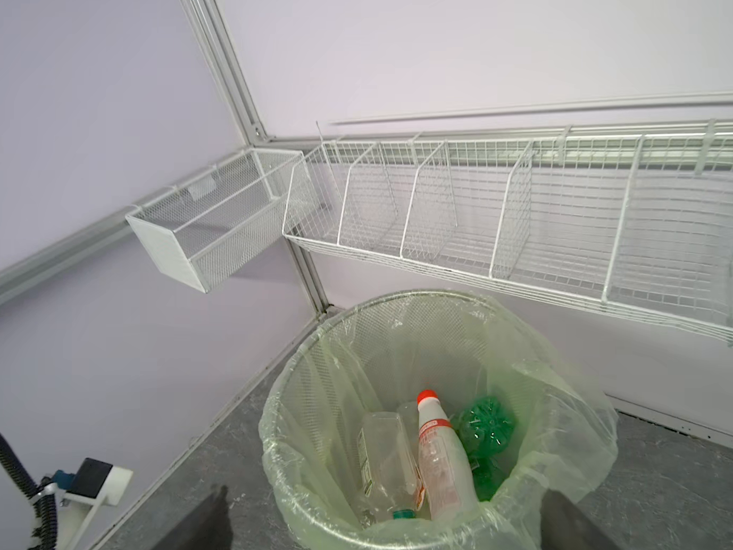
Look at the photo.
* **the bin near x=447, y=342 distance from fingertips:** 0.362 m.
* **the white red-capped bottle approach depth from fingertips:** 0.191 m.
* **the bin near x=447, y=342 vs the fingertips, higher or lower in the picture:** Higher.
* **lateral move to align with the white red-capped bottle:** 0.063 m to the right.
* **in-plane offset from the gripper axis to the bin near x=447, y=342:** 0.084 m to the right, 0.150 m down.
